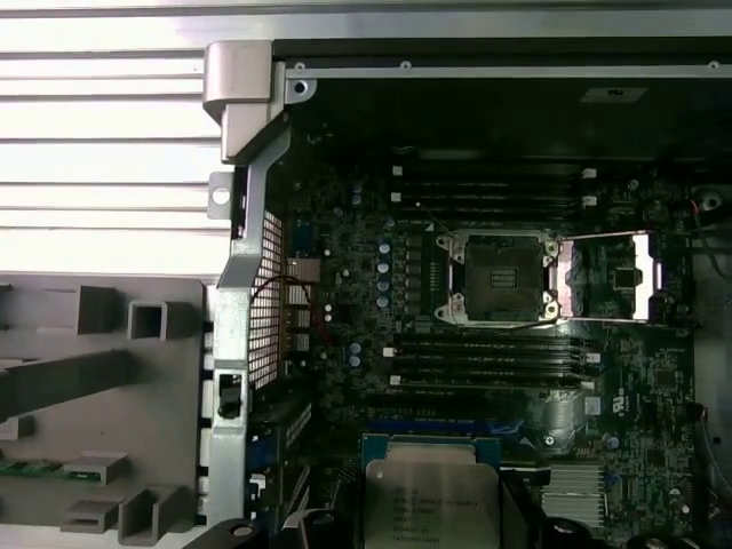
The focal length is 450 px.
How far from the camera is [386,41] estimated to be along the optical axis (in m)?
0.207

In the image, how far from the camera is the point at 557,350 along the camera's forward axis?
0.337 metres

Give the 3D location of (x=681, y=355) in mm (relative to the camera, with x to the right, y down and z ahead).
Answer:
(236, 56, 336)

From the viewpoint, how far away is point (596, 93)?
22.5cm

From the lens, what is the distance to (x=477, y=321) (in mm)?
343

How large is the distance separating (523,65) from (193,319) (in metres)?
0.304

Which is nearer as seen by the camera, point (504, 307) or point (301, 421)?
point (301, 421)

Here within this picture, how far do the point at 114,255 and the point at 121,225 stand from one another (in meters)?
0.026

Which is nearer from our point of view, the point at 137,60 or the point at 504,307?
the point at 504,307

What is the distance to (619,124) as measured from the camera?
27.0 cm

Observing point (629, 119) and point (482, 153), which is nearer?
point (629, 119)

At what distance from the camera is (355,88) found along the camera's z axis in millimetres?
222

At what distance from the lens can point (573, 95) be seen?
0.228 meters

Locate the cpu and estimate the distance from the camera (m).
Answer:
(429,498), 0.134 m

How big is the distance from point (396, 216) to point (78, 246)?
10.94 inches

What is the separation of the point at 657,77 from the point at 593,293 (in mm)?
177

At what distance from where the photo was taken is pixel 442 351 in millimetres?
343

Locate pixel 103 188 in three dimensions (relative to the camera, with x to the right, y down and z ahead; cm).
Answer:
(-23.0, -8.1, 39.3)
